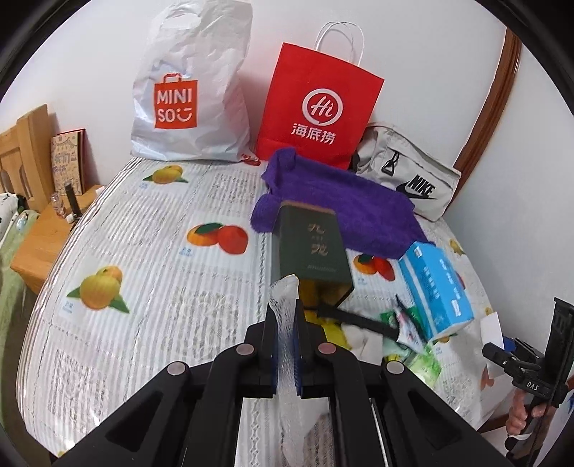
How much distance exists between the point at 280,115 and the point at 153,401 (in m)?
0.477

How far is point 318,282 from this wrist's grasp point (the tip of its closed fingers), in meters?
0.086

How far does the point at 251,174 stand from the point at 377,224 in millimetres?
272

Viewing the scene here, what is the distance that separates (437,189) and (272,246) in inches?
19.87

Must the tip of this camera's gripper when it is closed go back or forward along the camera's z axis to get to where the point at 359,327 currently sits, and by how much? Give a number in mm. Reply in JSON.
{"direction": "forward", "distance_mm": 73}

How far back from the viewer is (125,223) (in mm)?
256

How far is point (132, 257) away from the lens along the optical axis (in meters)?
0.228

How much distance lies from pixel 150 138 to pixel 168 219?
19.6 cm

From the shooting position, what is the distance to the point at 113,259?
215mm

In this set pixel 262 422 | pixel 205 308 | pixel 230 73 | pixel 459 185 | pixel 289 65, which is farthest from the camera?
pixel 459 185

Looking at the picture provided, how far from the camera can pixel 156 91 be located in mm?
253

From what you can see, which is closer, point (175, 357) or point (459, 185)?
point (175, 357)

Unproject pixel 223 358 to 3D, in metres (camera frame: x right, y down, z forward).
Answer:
(-0.020, 0.037, 0.066)

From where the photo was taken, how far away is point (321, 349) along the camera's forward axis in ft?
0.237

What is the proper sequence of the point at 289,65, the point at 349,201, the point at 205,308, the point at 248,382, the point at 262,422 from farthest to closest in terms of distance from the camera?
the point at 349,201 > the point at 289,65 > the point at 205,308 > the point at 262,422 > the point at 248,382

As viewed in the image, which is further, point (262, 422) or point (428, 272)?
point (428, 272)

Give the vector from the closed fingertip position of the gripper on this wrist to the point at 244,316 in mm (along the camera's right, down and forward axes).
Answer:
(-41, 37, 96)

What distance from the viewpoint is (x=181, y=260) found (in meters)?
0.248

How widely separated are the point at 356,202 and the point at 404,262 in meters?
0.171

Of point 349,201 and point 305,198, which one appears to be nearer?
point 305,198

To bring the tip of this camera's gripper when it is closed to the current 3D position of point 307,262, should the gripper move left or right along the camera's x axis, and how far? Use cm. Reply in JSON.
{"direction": "right", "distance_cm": 2.4}

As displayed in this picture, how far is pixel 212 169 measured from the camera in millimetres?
396

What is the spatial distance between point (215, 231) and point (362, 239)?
221 mm

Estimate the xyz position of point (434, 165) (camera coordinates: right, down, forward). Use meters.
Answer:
(0.410, -0.228, 0.463)

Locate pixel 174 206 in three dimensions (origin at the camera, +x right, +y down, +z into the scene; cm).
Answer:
(-16.6, -6.5, 30.5)

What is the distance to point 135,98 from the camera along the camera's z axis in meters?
0.270

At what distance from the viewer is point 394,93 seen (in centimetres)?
44.3
